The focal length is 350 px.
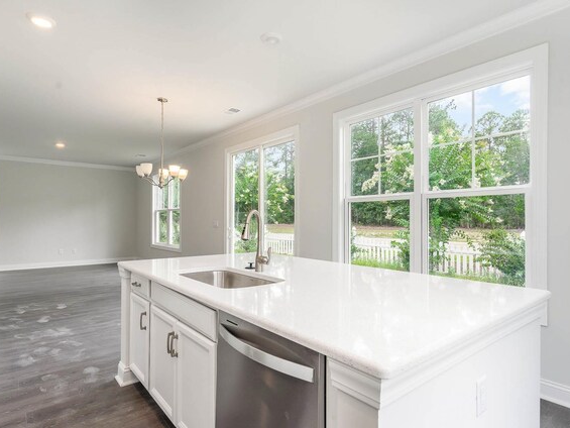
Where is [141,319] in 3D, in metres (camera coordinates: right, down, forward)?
(-0.90, 0.66, 2.15)

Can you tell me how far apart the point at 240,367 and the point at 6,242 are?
8649mm

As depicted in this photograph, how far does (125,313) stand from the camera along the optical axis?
240 centimetres

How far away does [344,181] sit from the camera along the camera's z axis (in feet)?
12.5

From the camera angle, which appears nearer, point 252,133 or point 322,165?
point 322,165

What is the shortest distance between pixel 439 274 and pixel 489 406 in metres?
1.91

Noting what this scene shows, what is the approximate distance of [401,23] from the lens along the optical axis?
102 inches

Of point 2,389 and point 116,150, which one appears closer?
point 2,389

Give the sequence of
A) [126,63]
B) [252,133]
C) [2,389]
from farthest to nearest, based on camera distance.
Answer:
[252,133] → [126,63] → [2,389]

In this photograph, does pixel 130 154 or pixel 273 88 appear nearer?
pixel 273 88

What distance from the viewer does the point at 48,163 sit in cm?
806

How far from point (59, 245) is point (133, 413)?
25.0 feet

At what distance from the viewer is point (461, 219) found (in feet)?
9.50

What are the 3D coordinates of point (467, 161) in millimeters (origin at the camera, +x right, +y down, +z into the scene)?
(1494, -434, 2862)

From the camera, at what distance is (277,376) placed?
43.6 inches

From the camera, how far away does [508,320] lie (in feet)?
4.09

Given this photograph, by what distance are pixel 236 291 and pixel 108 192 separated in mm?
8672

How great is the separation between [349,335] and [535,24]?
8.85 ft

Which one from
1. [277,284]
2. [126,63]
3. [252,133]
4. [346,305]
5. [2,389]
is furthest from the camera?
[252,133]

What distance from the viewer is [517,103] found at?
260 cm

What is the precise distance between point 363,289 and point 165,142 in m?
5.83

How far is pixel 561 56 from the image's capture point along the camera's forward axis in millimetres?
2321

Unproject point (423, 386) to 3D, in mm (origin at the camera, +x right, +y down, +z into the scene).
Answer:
(368, 459, 929)
